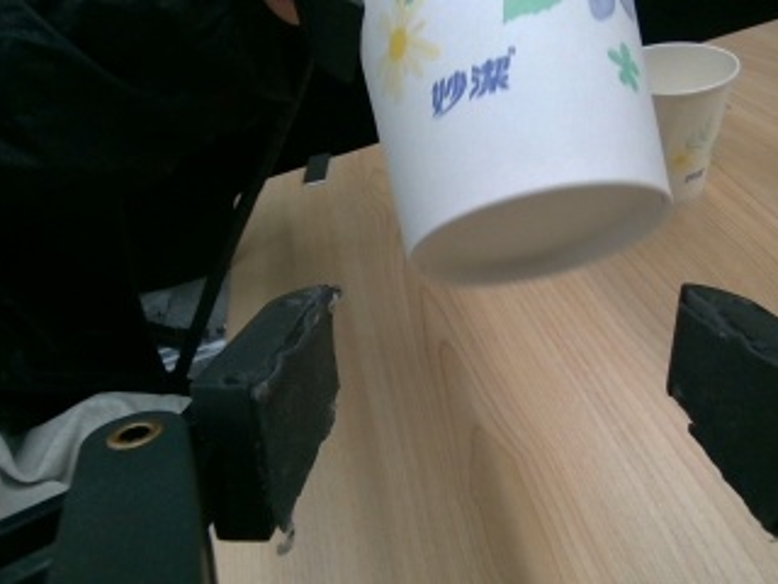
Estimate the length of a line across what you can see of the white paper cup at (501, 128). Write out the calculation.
Physical size ≈ 5.4 cm
Edge pixels: (384, 151), (649, 100)
Size in pixels = sqrt((649 - 384)^2 + (151 - 100)^2) = 270 px
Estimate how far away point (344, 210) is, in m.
0.41
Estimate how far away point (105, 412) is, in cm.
28.6
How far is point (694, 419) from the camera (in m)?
0.09
